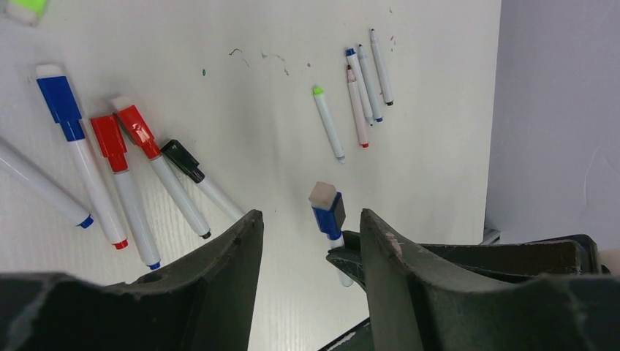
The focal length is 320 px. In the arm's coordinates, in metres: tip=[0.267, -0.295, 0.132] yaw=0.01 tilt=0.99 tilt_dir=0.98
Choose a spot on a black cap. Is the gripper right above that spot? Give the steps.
Black cap: pixel (179, 156)
Where the gripper would land: (211, 187)
Gap right in the image ≈ -0.025 m
Gap up in the image ≈ 0.024 m
Image right, in the arm's axes = (cos(yaw), sin(yaw)) = (cos(0.01), sin(0.01)) = (1.000, 0.010)
Image up, in the arm's axes = (-sin(yaw), cos(yaw)) = (-0.010, 1.000)
Move = gap right × image right + gap up × image up = -0.025 × (1.000, 0.010) + 0.024 × (-0.010, 1.000) = (-0.025, 0.024) m
Goal = tip + move = (0.267, -0.295) + (-0.025, 0.024) = (0.242, -0.271) m
Length of the move = √((-0.025)² + 0.024²) = 0.035 m
Lined up (within 0.02 m)? 0.035 ≥ 0.02, so no
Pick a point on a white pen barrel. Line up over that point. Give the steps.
White pen barrel: pixel (186, 205)
Where the gripper would land: (211, 187)
Gap right in the image ≈ -0.020 m
Gap up in the image ≈ -0.011 m
Image right, in the arm's axes = (cos(yaw), sin(yaw)) = (cos(0.01), sin(0.01)) = (1.000, 0.010)
Image up, in the arm's axes = (-sin(yaw), cos(yaw)) = (-0.010, 1.000)
Move = gap right × image right + gap up × image up = -0.020 × (1.000, 0.010) + (-0.011) × (-0.010, 1.000) = (-0.020, -0.011) m
Goal = tip + move = (0.267, -0.295) + (-0.020, -0.011) = (0.247, -0.306) m
Length of the move = √((-0.020)² + (-0.011)²) = 0.023 m
Lined up before the move (within 0.02 m)? 0.023 ≥ 0.02, so no
